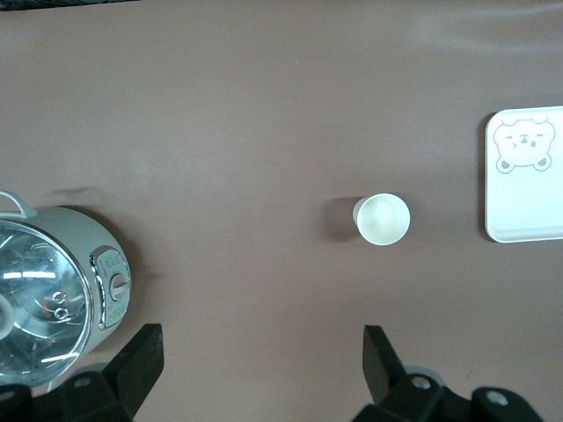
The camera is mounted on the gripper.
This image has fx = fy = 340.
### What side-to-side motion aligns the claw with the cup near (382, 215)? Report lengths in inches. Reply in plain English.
Estimate: 6.3in right.

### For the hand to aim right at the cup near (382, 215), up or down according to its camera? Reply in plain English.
Go up to aim at the cup near (382, 215).

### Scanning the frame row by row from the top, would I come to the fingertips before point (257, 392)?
Yes.

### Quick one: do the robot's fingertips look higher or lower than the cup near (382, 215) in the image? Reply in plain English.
The robot's fingertips are lower in the image.

